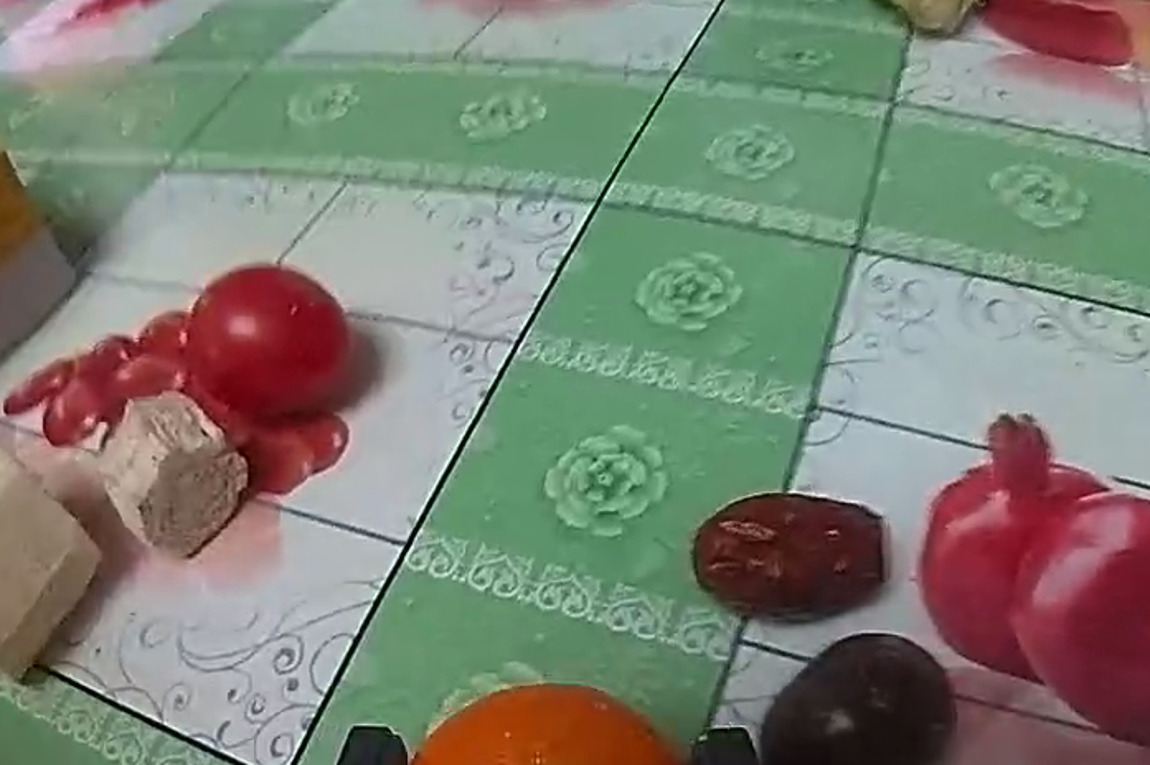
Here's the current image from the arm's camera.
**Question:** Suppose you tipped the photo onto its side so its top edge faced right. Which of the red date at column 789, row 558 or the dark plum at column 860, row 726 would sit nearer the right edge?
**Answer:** the red date

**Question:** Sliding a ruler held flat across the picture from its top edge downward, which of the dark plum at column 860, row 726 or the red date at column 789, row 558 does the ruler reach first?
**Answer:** the red date

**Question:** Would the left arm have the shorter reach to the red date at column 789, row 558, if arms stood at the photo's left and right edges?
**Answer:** no

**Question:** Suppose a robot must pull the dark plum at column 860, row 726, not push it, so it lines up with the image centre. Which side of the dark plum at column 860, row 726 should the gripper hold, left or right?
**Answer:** left

